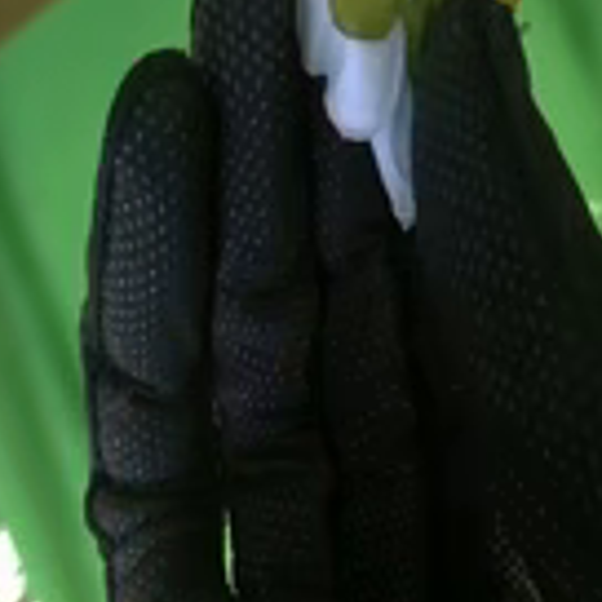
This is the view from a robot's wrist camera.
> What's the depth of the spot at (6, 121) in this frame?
Looking through the camera, the spot at (6, 121) is about 39.2 cm away.
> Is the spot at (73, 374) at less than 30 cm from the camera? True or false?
false
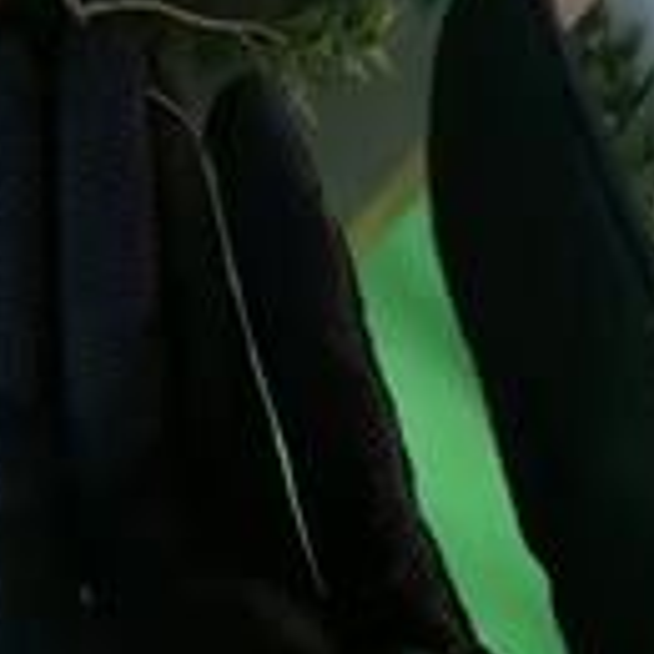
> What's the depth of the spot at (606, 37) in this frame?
Looking through the camera, the spot at (606, 37) is about 267.2 cm away.
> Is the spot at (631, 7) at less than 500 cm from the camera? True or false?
true
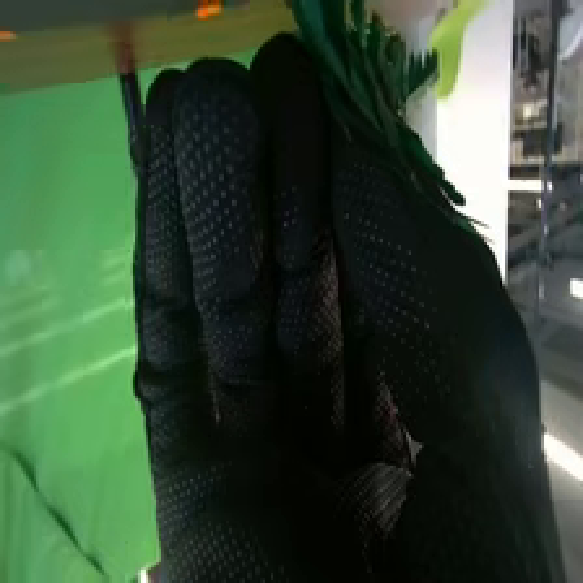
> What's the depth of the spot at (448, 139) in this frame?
Looking through the camera, the spot at (448, 139) is about 273.5 cm away.
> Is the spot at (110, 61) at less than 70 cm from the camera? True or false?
true
